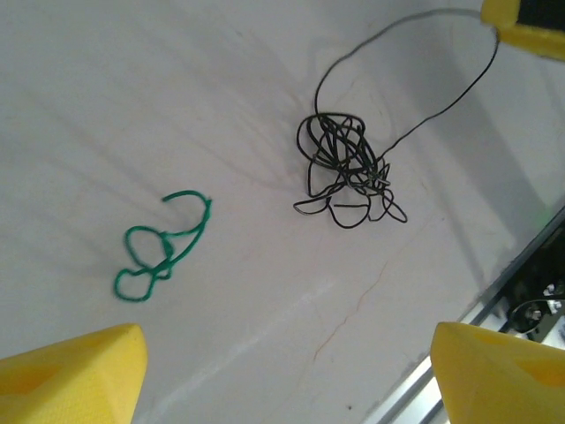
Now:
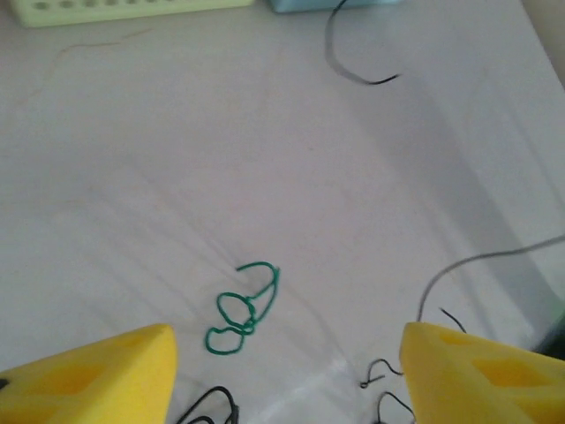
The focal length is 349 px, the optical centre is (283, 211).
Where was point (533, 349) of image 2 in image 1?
[513, 260]
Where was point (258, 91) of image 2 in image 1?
out of view
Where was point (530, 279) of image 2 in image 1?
[514, 186]
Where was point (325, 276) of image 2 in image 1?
[267, 198]
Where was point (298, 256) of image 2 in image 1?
[231, 176]
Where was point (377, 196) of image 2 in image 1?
[333, 96]
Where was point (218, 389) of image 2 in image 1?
hidden
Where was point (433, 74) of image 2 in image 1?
out of view
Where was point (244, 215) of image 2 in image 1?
[152, 128]
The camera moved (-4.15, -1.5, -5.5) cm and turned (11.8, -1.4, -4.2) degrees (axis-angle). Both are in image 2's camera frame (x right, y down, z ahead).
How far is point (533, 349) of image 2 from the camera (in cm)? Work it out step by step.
Same point in image 1: (513, 260)
Lens distortion: small
With the camera's turn undone = (513, 260) rotated by (-11.8, 1.4, 4.2) degrees = (532, 357)
Disparity in y = 357 - 349 = 8 px, too small to triangulate
Estimated depth ≈ 38.3 cm
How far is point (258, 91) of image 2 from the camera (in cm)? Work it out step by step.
Same point in image 1: out of view, so can't triangulate
Estimated depth ≈ 30.9 cm
